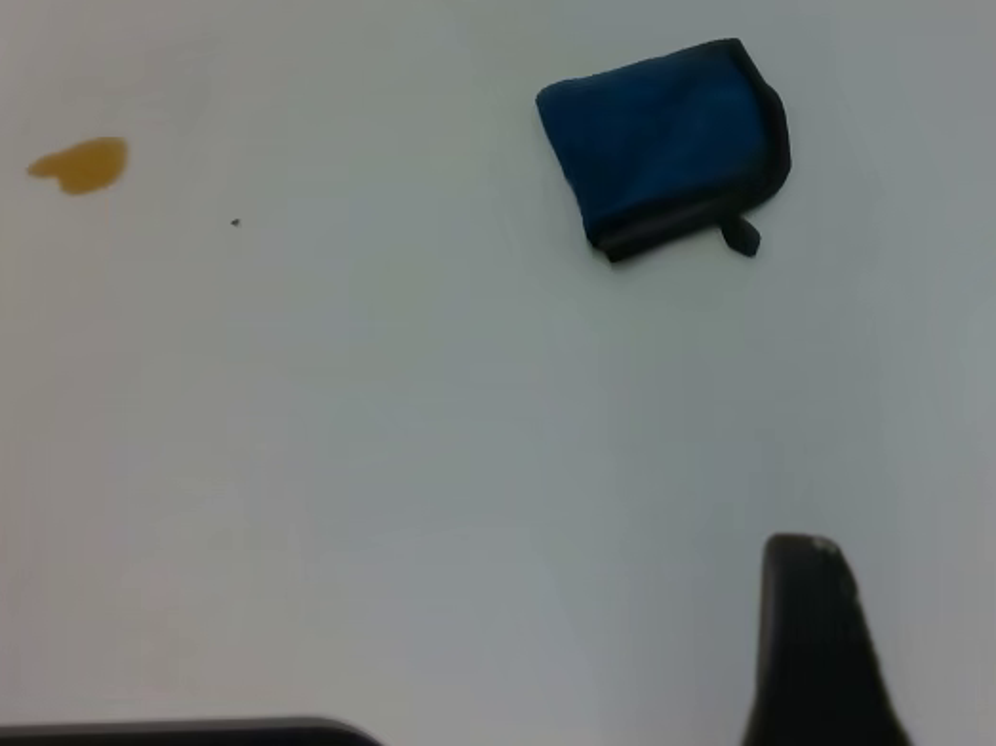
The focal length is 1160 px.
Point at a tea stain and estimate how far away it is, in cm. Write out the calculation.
Pixel: (80, 166)
Edge pixels: (40, 178), (125, 157)
Span in pixels = √((125 - 40)² + (178 - 157)²) = 88 px
Physical span ≈ 4.4 cm
Distance from the camera = focal length · physical span / span in pixels = 1160 · 4.4 / 88 = 58.0 cm
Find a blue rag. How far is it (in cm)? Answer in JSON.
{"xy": [665, 147], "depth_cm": 57.1}
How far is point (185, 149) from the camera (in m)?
0.61
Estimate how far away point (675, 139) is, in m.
0.57
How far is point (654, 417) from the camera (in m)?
0.51
